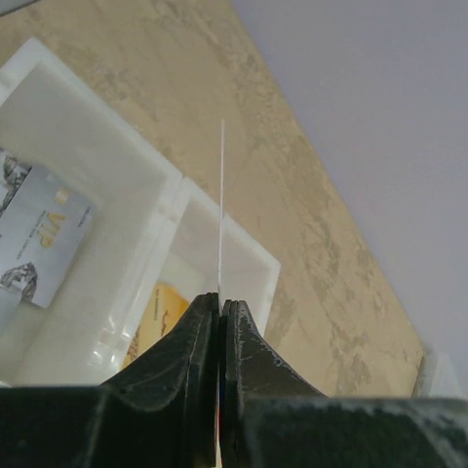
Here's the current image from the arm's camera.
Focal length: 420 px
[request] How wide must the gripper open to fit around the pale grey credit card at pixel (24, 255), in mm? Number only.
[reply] 51
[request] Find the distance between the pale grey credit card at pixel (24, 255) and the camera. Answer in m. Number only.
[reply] 0.272
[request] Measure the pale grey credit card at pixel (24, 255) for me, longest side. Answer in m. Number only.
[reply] 0.080
